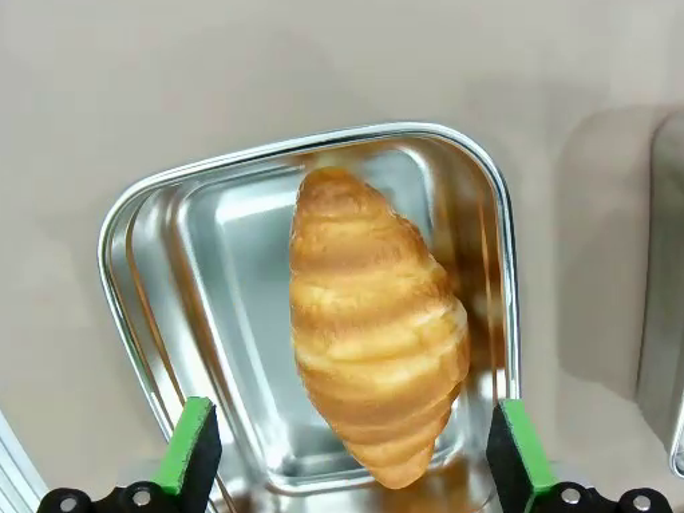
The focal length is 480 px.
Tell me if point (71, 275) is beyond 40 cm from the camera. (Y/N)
N.
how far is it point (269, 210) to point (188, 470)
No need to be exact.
11 cm.
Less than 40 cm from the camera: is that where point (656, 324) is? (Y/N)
Y.
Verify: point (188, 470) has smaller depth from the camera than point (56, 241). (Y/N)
Y.
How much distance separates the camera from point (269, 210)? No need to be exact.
19 cm.
